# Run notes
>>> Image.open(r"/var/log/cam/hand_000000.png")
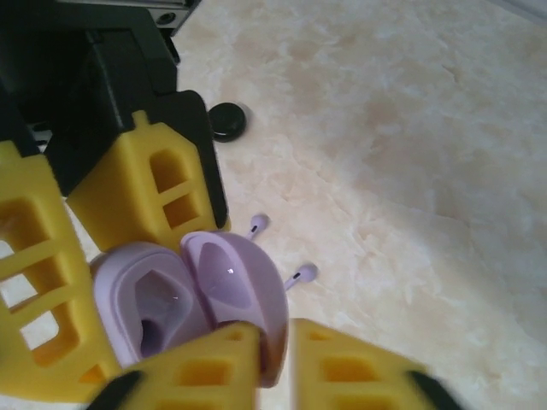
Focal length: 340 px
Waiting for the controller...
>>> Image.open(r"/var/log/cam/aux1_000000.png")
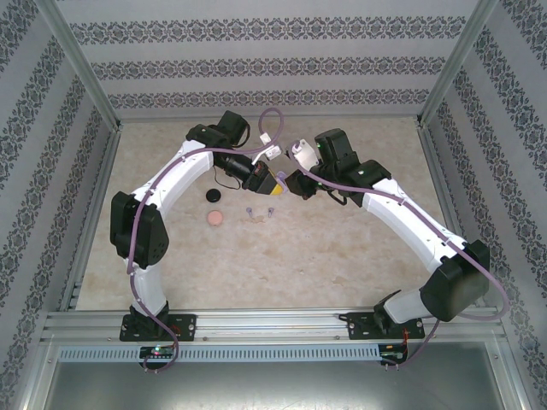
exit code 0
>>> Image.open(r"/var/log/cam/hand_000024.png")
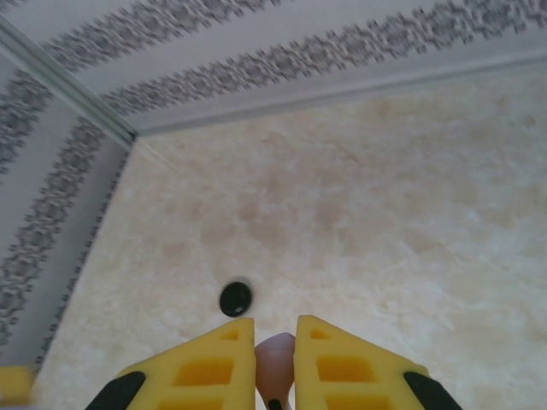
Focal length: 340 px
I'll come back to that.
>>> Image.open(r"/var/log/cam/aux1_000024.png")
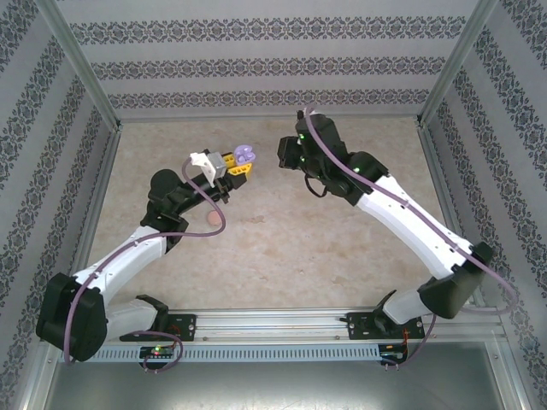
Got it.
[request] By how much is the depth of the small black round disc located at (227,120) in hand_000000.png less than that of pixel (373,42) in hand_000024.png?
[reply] 11.8 cm
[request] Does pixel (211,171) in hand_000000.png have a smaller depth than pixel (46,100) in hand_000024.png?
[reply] Yes
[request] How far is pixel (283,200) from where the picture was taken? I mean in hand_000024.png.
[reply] 52.4 cm
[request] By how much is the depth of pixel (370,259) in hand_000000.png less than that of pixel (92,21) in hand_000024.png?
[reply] 23.5 cm
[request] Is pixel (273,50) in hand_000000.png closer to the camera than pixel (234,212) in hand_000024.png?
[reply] Yes
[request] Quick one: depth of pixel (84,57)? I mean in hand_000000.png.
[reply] 7.3 cm
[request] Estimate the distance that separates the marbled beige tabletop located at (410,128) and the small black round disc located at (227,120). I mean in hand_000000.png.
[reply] 20.0 cm
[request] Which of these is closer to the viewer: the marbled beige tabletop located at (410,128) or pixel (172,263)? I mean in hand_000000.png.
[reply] Pixel (172,263)
